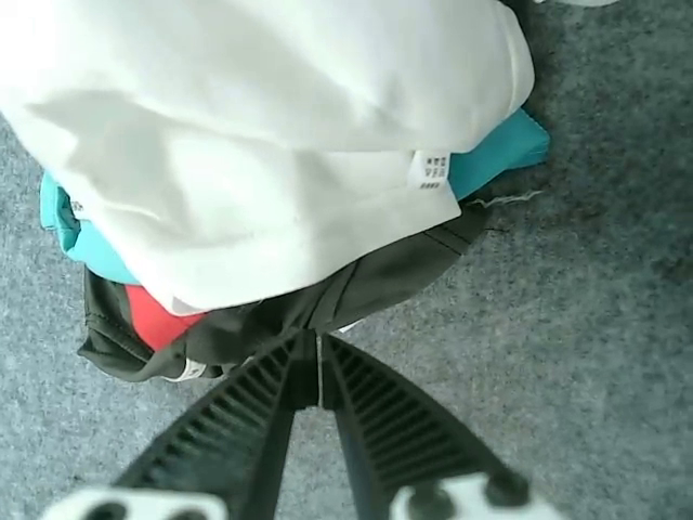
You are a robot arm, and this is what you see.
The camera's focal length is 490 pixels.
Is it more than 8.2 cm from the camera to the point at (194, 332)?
yes
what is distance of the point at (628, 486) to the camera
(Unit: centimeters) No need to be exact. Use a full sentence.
The estimated depth of the point at (628, 486) from the camera is 20 cm.
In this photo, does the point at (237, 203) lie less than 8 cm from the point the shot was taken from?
no
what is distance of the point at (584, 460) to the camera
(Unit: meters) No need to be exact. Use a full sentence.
In camera coordinates, the point at (584, 460) has a depth of 0.21 m.
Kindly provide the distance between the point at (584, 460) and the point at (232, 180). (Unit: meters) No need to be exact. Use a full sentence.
Going straight from the point at (584, 460) to the point at (232, 180) covers 0.18 m.
